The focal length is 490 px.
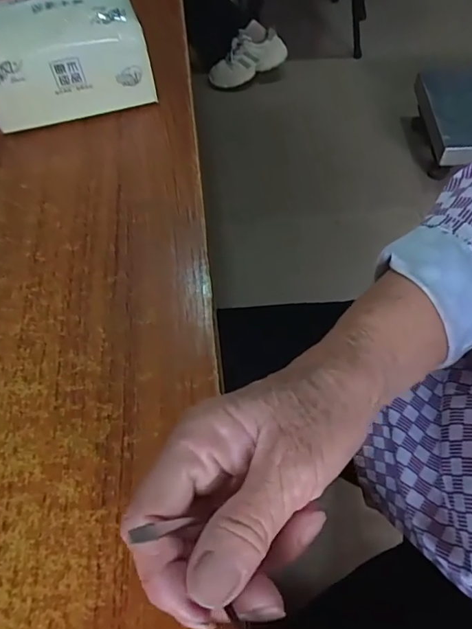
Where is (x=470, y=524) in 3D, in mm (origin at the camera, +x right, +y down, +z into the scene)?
(137, 123, 285)

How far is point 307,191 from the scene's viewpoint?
1.128 m

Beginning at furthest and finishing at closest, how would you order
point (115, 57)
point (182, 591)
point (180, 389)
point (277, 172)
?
point (277, 172) > point (115, 57) > point (180, 389) > point (182, 591)

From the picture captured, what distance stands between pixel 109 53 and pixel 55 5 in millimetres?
51

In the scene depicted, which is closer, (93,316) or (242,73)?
(93,316)

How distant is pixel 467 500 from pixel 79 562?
0.719 feet

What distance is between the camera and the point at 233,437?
0.193 m

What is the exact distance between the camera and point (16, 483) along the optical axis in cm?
26.8

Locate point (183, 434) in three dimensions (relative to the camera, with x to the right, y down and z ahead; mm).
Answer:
(-20, 46, 192)

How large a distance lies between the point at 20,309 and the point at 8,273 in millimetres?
33

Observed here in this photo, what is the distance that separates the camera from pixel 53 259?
1.151ft

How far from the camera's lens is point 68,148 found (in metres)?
0.410

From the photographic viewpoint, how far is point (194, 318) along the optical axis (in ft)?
1.048

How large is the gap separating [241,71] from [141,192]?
46.88 inches

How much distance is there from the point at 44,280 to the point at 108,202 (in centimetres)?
8.0

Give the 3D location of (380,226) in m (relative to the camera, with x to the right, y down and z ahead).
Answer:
(0.330, -0.202, 1.110)

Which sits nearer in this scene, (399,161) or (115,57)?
(115,57)

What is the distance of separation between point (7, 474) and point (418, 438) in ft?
0.893

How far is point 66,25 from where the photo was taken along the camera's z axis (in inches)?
15.03

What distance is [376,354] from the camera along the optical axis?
22.4 cm

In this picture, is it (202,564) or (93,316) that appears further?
(93,316)

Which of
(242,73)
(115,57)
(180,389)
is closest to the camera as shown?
(180,389)

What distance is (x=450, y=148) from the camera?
108.9 centimetres
